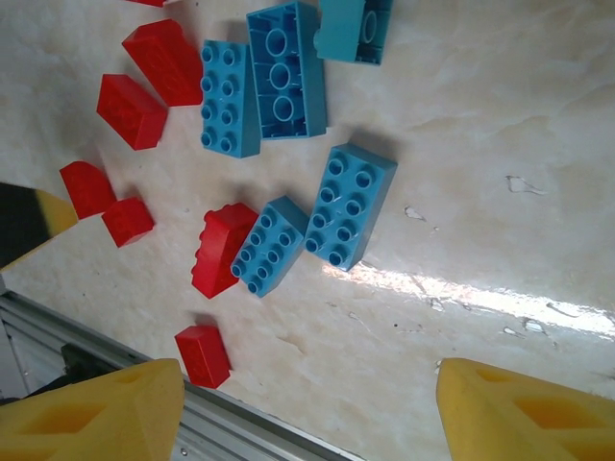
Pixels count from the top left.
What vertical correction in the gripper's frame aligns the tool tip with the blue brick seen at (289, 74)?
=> 0.063 meters up.
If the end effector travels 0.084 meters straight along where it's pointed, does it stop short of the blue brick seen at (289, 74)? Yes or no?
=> Yes.
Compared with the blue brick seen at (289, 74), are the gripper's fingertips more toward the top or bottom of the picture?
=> Bottom.
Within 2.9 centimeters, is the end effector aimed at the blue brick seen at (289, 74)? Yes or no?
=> No.
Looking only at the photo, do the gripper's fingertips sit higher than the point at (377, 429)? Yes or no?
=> Yes.
